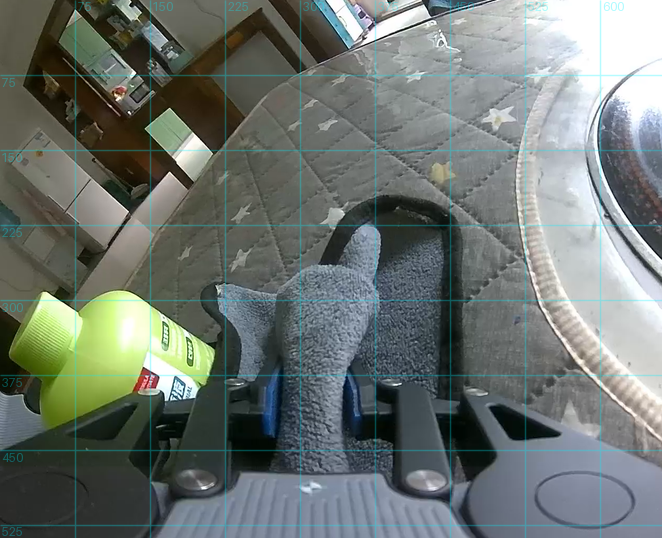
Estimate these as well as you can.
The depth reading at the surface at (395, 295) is 0.178 meters.
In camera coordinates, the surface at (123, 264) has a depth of 3.015 meters.
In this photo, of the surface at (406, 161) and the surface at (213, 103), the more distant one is the surface at (213, 103).
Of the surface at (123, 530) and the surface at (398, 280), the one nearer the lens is the surface at (123, 530).
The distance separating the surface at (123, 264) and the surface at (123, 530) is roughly 3.440 meters.
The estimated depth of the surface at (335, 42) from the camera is 2.208 meters.
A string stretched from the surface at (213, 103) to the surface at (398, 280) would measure 2.302 meters.
